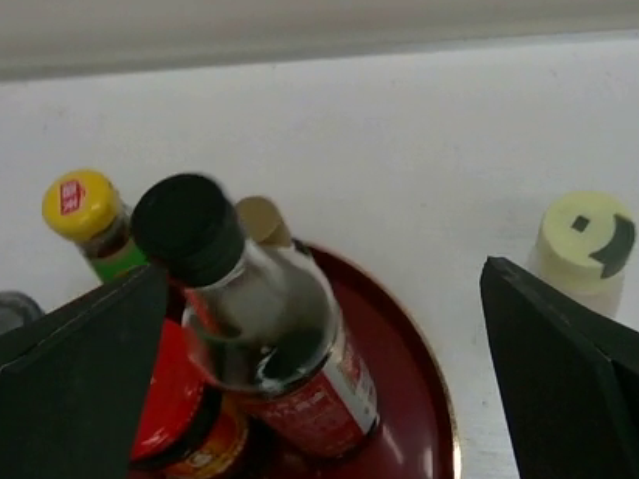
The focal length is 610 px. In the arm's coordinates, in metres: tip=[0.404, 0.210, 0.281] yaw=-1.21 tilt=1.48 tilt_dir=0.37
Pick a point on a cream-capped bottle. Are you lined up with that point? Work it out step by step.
Cream-capped bottle: at (585, 237)
Spot straight below the gripper: (406, 475)
Error right in the picture ≈ 0.107 m
Error up in the picture ≈ 0.091 m
Picture right, in the arm's axes = (cos(yaw), sin(yaw)) = (cos(-1.21), sin(-1.21)) = (0.353, -0.936)
Picture up, in the arm's axes = (-sin(yaw), cos(yaw)) = (0.936, 0.353)
Move = error right × picture right + error up × picture up = 0.107 × (0.353, -0.936) + 0.091 × (0.936, 0.353) = (0.123, -0.068) m
Target = tip + move = (0.404, 0.210) + (0.123, -0.068) = (0.527, 0.142) m
Distance to move = √(0.123² + (-0.068)²) = 0.141 m
Lined up (within 0.02 m)? 0.141 ≥ 0.02, so no
